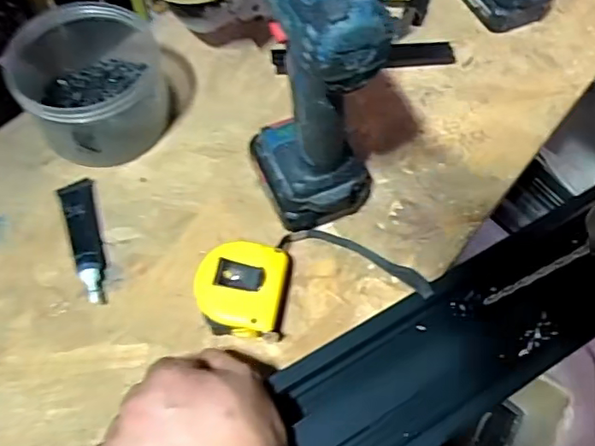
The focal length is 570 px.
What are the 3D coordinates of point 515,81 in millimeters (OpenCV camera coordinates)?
(211, -137, 543)

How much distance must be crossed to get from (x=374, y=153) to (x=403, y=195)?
4.8 cm

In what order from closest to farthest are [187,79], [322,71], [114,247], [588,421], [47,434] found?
[322,71]
[47,434]
[114,247]
[187,79]
[588,421]

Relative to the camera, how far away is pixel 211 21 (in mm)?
504

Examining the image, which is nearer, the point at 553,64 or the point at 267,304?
the point at 267,304

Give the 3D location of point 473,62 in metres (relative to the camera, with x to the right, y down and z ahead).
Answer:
(0.172, -0.157, 0.551)

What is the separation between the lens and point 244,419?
31.3 cm

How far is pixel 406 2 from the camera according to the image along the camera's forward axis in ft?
1.893

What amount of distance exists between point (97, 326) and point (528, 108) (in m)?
0.420

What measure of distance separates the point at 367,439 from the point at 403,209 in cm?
18.6

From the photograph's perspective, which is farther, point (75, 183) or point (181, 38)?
point (181, 38)

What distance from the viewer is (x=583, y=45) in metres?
0.566

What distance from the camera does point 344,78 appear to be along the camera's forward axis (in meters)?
0.299

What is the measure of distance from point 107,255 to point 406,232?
23.8 cm

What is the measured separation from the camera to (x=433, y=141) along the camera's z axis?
503 millimetres

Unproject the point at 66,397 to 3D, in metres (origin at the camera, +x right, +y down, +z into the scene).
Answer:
(-0.158, 0.120, 0.392)

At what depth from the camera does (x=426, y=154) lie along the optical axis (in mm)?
496

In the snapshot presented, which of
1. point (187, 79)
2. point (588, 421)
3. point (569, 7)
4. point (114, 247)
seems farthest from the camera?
point (588, 421)

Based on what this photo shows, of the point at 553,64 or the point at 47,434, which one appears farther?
the point at 553,64

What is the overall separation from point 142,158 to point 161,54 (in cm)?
12.1

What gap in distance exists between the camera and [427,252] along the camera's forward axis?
44.9 centimetres

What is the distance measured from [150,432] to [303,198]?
190 mm

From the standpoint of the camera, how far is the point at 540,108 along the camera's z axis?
0.526 meters
